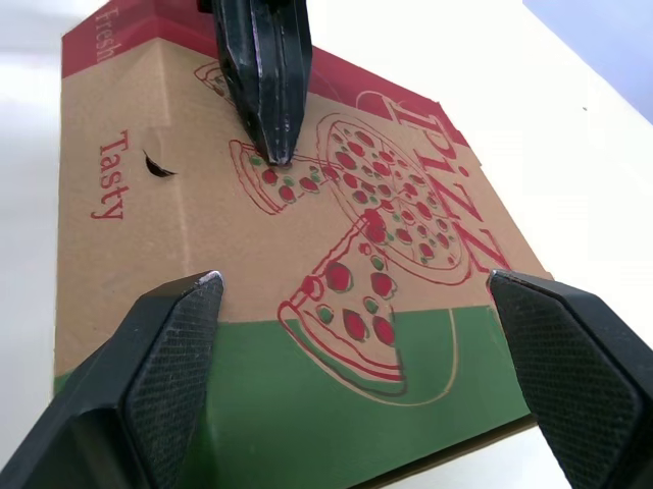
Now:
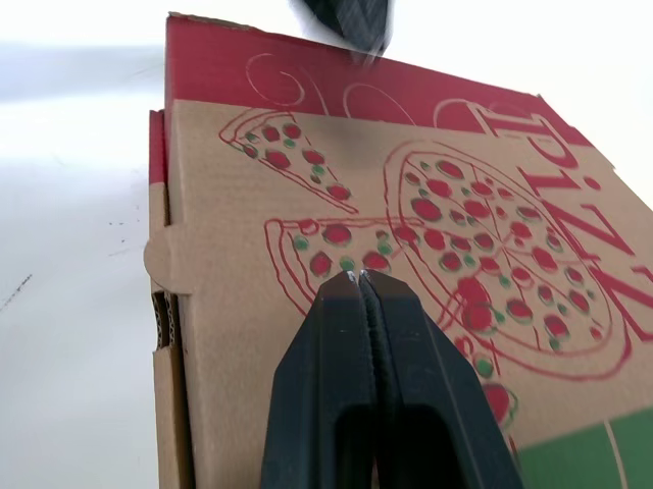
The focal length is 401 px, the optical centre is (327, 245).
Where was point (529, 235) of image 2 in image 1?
[415, 194]
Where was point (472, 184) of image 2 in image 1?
[380, 152]
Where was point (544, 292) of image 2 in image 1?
[421, 230]
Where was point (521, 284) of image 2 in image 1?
[407, 222]
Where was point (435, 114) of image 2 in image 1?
[357, 99]
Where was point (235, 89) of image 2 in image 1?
[206, 48]
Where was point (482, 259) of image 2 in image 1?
[382, 200]
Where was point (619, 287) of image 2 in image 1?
[470, 238]
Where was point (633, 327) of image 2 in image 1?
[474, 262]
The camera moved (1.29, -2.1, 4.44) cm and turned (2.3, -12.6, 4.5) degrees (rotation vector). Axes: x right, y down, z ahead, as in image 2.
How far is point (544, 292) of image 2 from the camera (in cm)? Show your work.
Match in image 1: (421, 230)
Lens distortion: small
Without the rotation = (421, 230) rotated by (-2.3, 12.6, -4.5) degrees = (520, 234)
Disparity in y = 234 − 292 = -58 px
Pixels from centre = 234 − 245 = -11 px
Depth = (focal length × move down − pixels from centre × move ahead) / disparity = (401 × (-2.1) − (-11) × 4.44) / (-58) = (-842.1 − (-48.84)) / (-58) = -793.26 / (-58) = 13.7 cm
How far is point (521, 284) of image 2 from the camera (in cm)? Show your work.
Match in image 1: (407, 222)
Lens distortion: small
Without the rotation = (407, 222) rotated by (-2.3, 12.6, -4.5) degrees = (503, 227)
Disparity in y = 227 − 284 = -57 px
Pixels from centre = 227 − 245 = -18 px
Depth = (focal length × move down − pixels from centre × move ahead) / disparity = (401 × (-2.1) − (-18) × 4.44) / (-57) = (-842.1 − (-79.92)) / (-57) = -762.18 / (-57) = 13.4 cm
